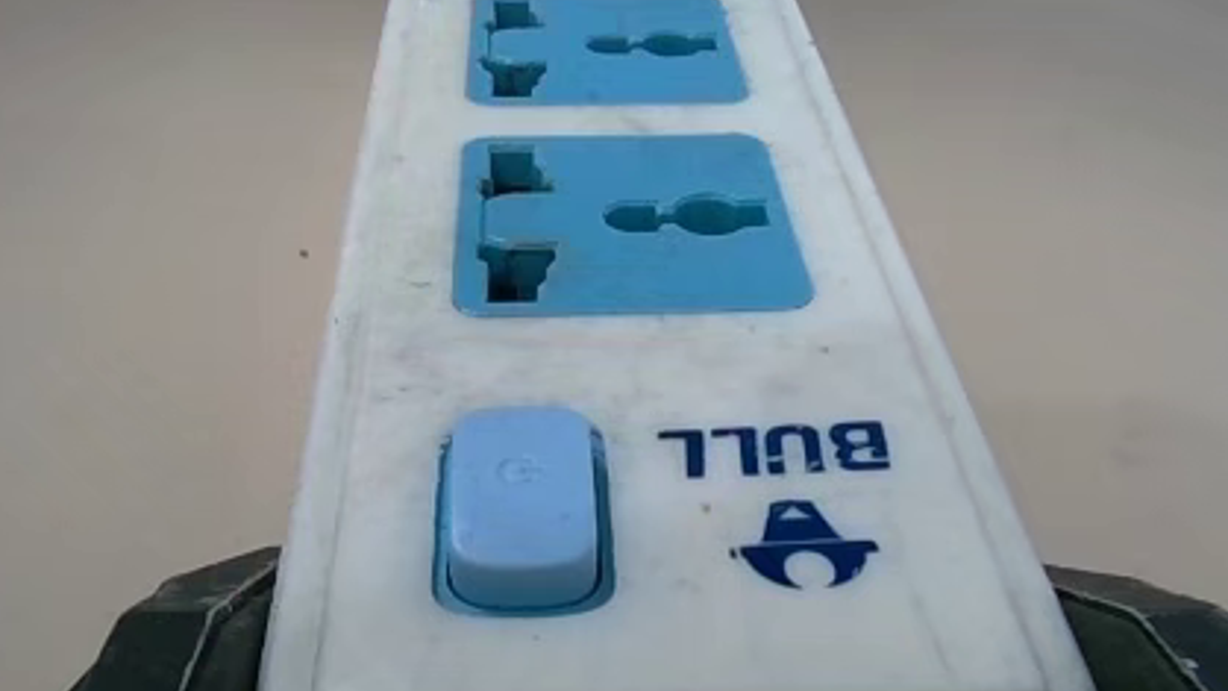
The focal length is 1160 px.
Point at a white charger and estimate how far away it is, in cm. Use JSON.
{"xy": [671, 636], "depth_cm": 7.4}
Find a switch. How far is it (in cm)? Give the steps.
Location: (521, 524)
Edge pixels: (445, 508), (597, 508)
Apparent size = 597 − 445 = 152 px
Actual size ≈ 1.0 cm
Depth = focal length × actual size / apparent size = 1160 × 1.0 / 152 = 7.6 cm
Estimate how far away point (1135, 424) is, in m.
0.141
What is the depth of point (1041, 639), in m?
0.074
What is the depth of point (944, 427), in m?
0.088
